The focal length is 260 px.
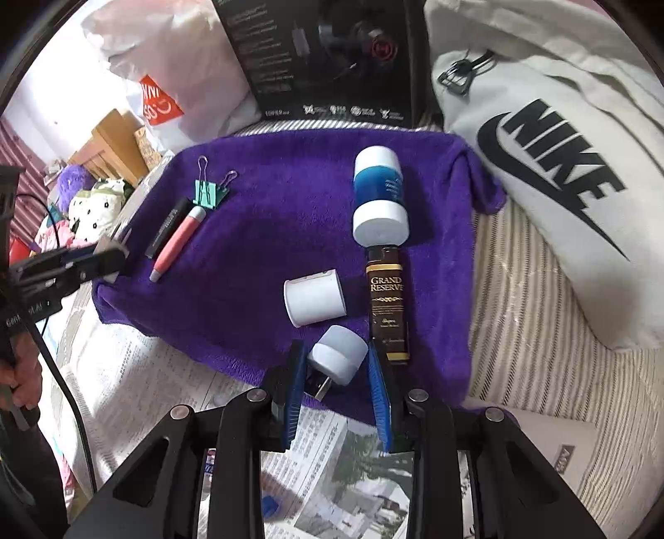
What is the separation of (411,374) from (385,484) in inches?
2.80

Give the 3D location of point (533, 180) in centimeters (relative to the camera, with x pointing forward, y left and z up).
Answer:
(12.8, -13.6, 7.1)

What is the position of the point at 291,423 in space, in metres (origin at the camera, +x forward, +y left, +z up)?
(0.073, 0.015, -0.046)

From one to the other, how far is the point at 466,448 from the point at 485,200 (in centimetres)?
17.8

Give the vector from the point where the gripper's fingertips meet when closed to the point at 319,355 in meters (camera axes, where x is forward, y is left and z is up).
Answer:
(-0.022, 0.009, 0.005)

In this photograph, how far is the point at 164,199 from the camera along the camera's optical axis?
0.814 feet

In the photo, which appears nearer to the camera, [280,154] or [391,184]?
[391,184]

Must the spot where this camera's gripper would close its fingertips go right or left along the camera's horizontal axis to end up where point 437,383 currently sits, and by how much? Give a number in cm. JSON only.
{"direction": "right", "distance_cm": 4.6}

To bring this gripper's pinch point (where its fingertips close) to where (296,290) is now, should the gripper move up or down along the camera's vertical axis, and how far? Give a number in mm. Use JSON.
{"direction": "up", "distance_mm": 32}

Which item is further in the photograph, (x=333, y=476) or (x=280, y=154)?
(x=280, y=154)

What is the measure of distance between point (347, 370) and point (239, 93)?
0.361 m

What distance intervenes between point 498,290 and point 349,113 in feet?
0.815

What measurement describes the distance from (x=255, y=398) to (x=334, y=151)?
20.9 cm

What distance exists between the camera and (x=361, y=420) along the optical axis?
127mm

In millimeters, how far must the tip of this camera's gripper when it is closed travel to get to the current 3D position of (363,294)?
47

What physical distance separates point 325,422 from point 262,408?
79 millimetres

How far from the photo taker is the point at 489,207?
173 mm

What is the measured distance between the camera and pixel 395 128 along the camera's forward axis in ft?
0.809

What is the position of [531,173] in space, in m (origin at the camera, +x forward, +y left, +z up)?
(0.127, -0.135, 0.075)

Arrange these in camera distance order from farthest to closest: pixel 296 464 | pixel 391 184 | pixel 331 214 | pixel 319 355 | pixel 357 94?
pixel 357 94 → pixel 331 214 → pixel 391 184 → pixel 296 464 → pixel 319 355

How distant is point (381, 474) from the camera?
11.7cm

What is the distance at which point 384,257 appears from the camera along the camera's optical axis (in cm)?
16.0

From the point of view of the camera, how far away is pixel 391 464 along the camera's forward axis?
0.387 feet

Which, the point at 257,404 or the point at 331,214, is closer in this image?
the point at 257,404

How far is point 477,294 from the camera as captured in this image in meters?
0.153

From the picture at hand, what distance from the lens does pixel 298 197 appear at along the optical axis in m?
0.212

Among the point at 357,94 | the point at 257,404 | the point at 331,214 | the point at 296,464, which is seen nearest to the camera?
the point at 257,404
